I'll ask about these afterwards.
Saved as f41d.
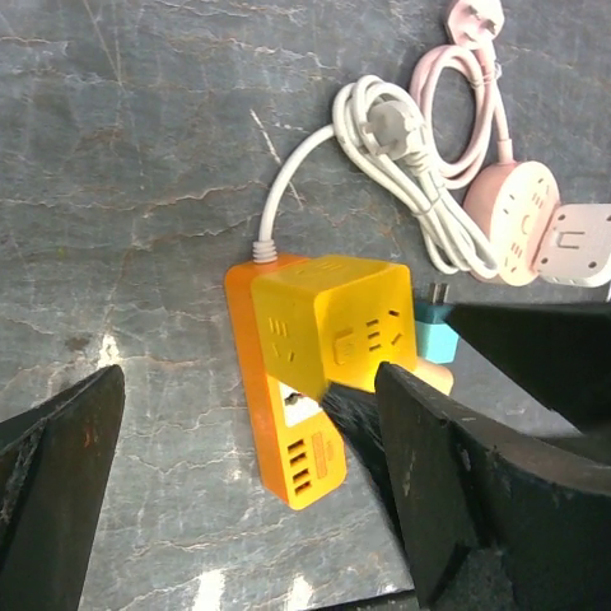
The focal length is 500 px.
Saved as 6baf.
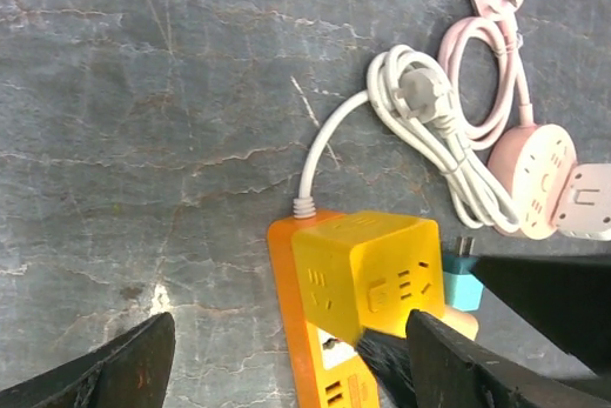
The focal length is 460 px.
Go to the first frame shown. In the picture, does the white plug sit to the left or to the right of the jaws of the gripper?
right
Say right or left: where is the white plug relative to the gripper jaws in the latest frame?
right
